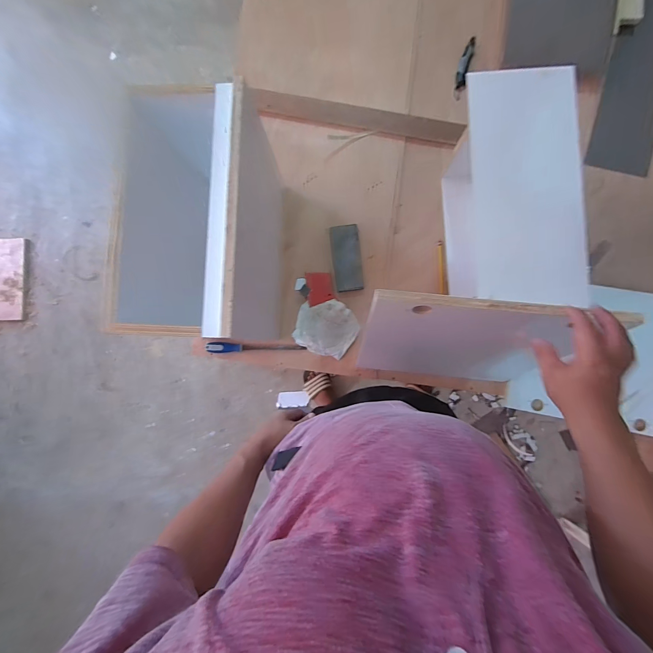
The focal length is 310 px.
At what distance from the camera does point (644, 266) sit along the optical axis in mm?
868

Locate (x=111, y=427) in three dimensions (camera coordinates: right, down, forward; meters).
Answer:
(-0.928, 0.437, 1.337)

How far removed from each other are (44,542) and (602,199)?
2.318m

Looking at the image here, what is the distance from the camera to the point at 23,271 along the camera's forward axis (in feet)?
4.501

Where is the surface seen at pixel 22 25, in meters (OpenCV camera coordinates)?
(-1.397, -1.380, 1.421)

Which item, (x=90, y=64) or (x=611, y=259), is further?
(x=90, y=64)

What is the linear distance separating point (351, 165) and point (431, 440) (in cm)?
88.8

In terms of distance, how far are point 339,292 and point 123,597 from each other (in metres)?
0.809

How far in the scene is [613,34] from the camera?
850 millimetres

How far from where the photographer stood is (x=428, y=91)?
36.73 inches

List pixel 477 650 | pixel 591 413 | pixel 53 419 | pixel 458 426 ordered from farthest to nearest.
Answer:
pixel 53 419 → pixel 591 413 → pixel 458 426 → pixel 477 650

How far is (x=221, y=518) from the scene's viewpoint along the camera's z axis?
440 mm

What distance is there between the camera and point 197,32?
1337mm

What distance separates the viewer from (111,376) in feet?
4.310

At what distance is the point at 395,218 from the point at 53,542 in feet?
5.977

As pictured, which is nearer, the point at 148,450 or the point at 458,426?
the point at 458,426

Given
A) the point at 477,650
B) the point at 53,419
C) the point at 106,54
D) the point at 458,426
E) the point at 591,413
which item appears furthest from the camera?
the point at 106,54

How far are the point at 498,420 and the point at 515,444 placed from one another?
114mm

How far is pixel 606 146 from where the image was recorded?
0.979 m

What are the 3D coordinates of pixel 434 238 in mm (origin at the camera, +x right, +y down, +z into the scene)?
(323, -263, 926)

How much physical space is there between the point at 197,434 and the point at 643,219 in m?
1.662

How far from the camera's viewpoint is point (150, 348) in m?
1.349

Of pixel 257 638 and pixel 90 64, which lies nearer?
pixel 257 638
